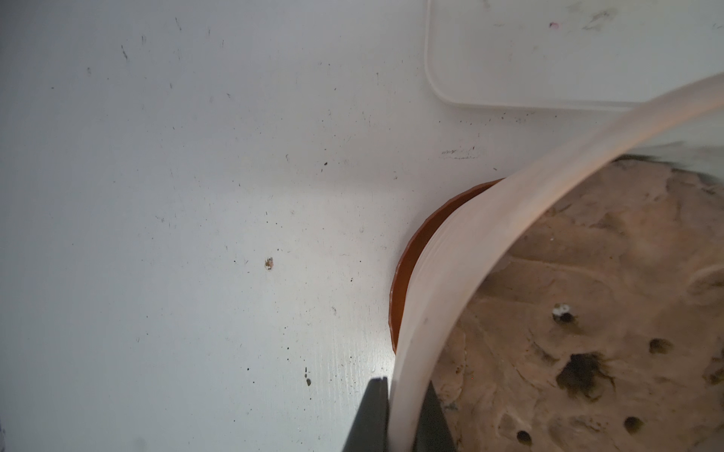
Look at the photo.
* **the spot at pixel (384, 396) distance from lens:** 3 inches.
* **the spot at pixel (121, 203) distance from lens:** 10 inches.
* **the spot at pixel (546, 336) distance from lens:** 4 inches.
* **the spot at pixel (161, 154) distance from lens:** 9 inches.
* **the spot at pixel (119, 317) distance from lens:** 10 inches.
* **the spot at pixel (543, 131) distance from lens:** 8 inches.
